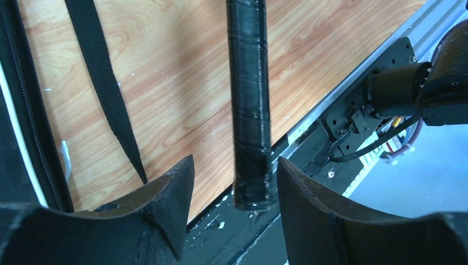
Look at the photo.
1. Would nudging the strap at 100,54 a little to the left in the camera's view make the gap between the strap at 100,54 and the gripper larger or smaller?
larger
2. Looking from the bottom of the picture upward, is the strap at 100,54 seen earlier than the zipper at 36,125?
no
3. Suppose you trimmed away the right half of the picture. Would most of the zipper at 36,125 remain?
yes
